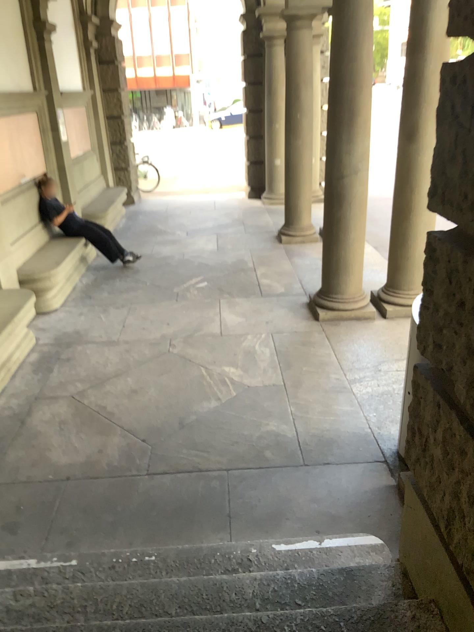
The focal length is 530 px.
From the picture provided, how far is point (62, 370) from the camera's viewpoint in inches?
179

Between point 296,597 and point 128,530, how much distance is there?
1110mm

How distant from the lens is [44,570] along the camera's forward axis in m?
2.39

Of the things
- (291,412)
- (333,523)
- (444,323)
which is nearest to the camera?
(444,323)

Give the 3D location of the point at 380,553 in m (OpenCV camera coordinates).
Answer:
(0.67, 1.14, 2.46)

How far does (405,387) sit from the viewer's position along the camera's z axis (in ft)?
10.8

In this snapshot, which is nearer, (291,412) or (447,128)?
(447,128)

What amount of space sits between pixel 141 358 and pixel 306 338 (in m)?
1.52

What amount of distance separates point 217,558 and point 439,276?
64.4 inches

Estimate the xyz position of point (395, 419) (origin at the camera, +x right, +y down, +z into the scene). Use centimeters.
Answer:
(111, 77, 369)

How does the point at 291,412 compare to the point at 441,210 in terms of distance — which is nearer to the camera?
the point at 441,210

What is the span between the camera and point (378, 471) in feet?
10.5

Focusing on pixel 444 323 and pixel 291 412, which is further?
pixel 291 412

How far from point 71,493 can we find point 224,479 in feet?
3.01

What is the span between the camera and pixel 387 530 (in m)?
2.75

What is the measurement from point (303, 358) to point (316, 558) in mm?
2296

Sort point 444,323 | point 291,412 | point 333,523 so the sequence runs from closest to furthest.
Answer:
point 444,323 < point 333,523 < point 291,412

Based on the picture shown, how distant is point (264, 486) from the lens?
10.3ft

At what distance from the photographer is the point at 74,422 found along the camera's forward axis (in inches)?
151

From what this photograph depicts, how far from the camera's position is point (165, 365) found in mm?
4551

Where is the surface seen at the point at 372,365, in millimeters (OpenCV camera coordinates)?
(1145, 471, 4418)

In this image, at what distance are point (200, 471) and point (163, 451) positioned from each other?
0.33m

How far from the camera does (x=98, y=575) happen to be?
7.68 ft
